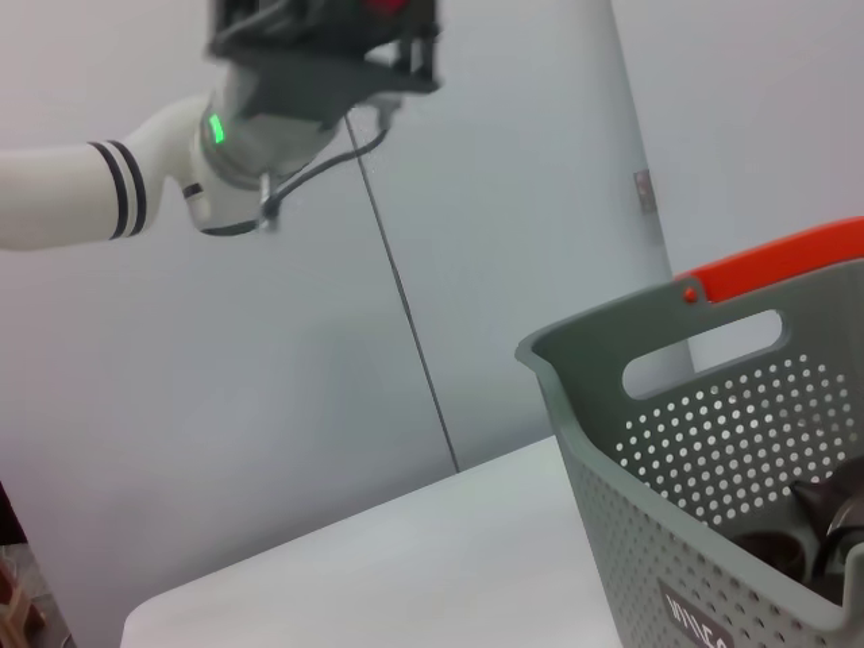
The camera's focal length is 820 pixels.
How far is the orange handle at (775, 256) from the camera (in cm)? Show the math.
Real size ≈ 2.4 cm
Edges: (771, 243), (783, 280)
Size in the image = √((783 - 771)² + (280 - 243)²) = 39 px
Distance = focal length × real size / size in the image = 820 × 2.4 / 39 = 50.5 cm
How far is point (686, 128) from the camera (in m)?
0.757
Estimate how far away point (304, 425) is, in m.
0.825
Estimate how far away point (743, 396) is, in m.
0.522
